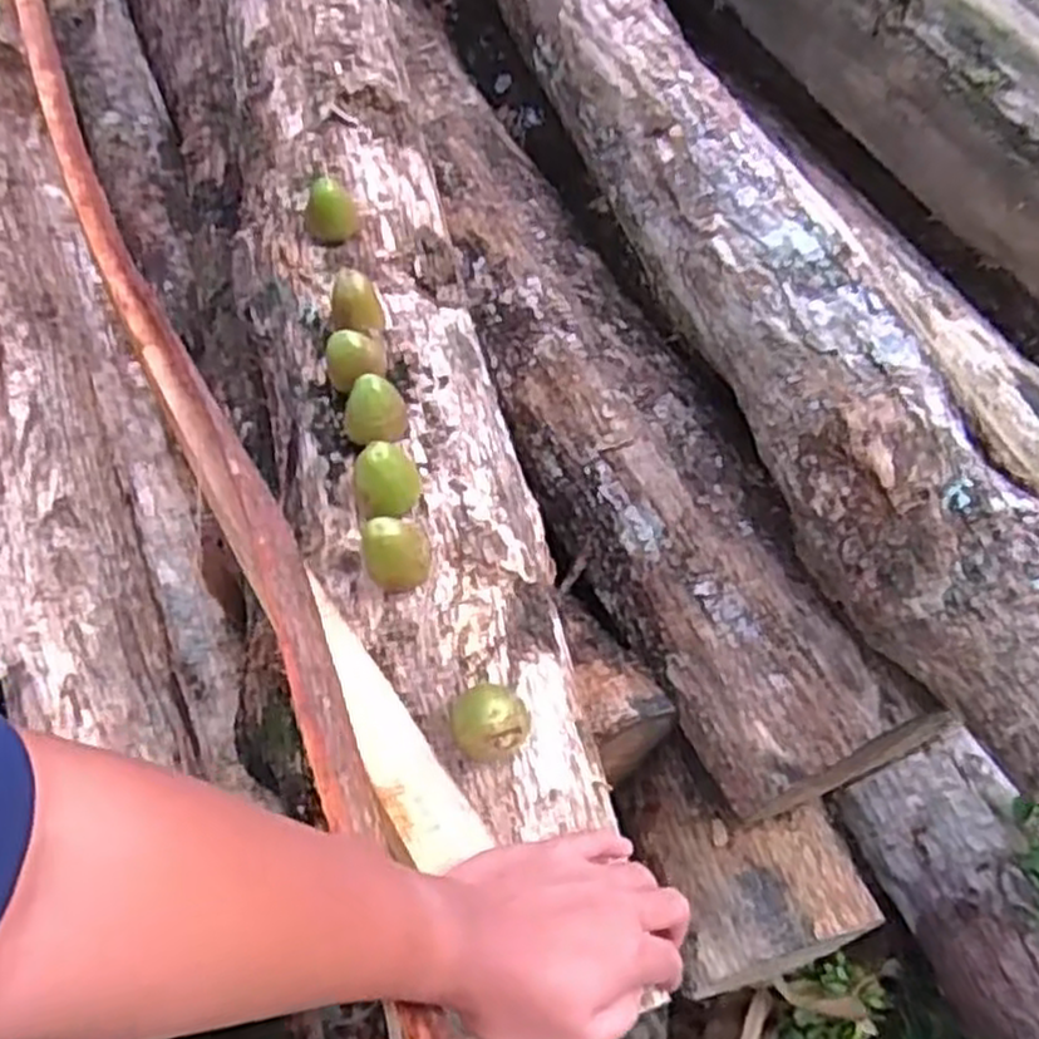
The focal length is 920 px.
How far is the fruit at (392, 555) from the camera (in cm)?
60.4
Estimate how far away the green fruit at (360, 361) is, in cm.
67.4
